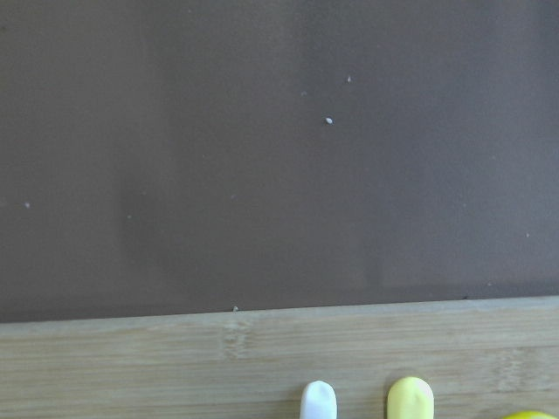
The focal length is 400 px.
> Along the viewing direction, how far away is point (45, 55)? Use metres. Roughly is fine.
0.21m
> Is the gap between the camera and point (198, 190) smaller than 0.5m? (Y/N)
Y
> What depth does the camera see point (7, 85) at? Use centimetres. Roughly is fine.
21cm
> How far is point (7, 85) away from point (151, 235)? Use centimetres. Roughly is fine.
11cm
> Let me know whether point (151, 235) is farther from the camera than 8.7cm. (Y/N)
Y
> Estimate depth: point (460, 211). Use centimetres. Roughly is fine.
21cm
